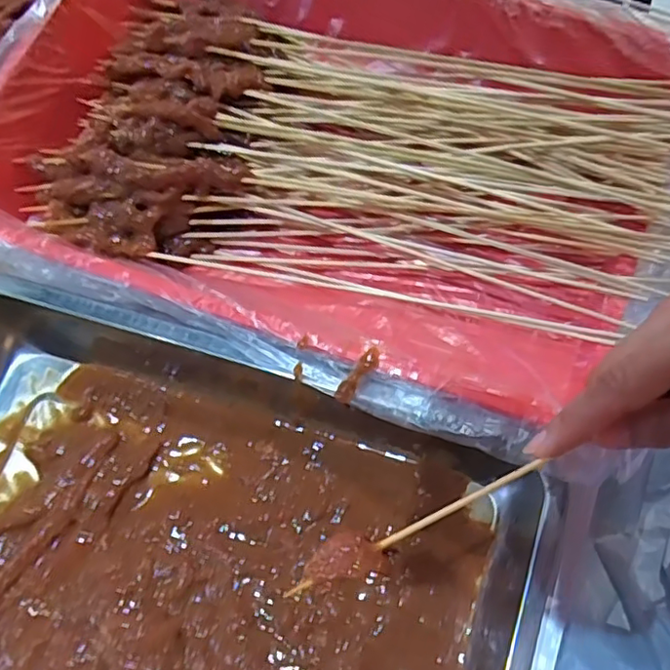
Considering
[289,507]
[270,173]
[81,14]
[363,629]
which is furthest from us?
[81,14]

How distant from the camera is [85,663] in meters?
0.305

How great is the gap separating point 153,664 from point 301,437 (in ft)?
0.450

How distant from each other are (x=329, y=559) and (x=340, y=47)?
302 millimetres

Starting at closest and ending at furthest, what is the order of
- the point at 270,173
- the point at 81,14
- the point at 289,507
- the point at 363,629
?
the point at 363,629 → the point at 289,507 → the point at 270,173 → the point at 81,14

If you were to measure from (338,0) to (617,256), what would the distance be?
248 mm

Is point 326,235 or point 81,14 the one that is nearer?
point 326,235

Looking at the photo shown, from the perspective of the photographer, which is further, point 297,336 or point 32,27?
point 32,27

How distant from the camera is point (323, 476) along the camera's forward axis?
1.090 ft

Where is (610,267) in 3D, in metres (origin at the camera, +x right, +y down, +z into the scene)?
(0.162, -0.039, 0.341)

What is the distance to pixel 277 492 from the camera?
0.333 m

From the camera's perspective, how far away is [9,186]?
39.6 cm

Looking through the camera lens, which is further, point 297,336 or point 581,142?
point 581,142

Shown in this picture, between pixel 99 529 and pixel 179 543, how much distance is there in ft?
0.142

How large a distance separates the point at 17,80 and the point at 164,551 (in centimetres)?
28.5

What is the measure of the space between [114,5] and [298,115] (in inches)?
6.20

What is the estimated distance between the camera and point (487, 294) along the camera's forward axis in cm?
35.6

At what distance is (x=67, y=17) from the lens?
421mm

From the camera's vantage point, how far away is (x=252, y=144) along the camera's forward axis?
0.373 m

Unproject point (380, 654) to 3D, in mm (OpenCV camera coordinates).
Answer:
(24, 166, 293)

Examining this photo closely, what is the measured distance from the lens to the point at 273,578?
0.314 m

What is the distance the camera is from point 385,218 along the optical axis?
0.367 metres

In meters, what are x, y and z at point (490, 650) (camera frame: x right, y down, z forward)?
(0.079, 0.162, 0.282)
